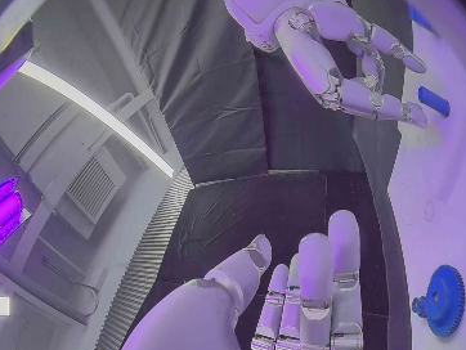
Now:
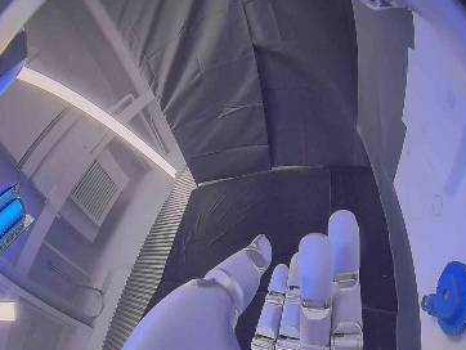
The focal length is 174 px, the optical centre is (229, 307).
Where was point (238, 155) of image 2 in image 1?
[236, 157]
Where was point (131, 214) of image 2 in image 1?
[128, 212]
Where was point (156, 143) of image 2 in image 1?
[154, 142]
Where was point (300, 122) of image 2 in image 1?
[298, 127]
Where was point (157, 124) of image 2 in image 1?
[156, 123]
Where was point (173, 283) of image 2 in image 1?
[169, 283]
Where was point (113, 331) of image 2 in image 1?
[107, 329]
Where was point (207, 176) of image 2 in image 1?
[205, 177]
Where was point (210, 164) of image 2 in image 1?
[207, 165]
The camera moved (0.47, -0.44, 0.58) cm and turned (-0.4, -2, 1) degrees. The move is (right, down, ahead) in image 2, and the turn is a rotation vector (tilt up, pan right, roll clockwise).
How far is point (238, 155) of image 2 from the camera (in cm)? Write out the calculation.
In image 1: (236, 157)
Lens distortion: too large to triangulate
Depth ≈ 106.3 cm
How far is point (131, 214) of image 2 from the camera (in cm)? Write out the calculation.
In image 1: (128, 212)
Lens distortion: too large to triangulate
Depth ≈ 155.3 cm
